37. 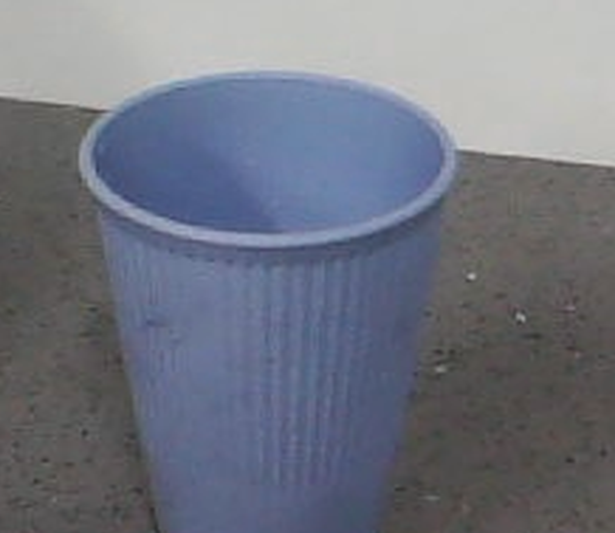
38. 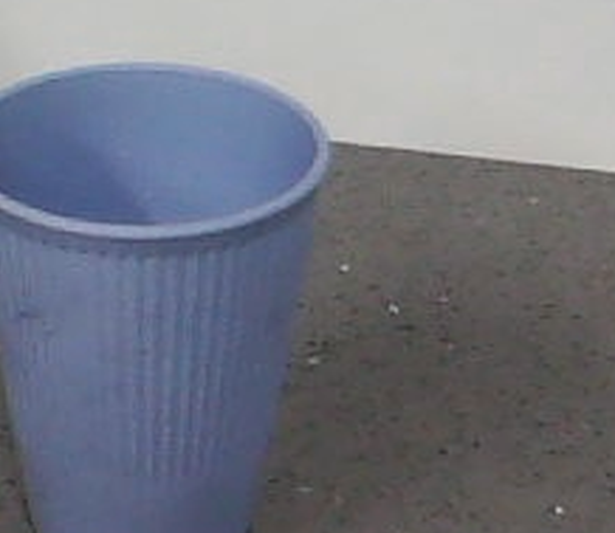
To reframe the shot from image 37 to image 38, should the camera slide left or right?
right
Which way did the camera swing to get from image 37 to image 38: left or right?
right
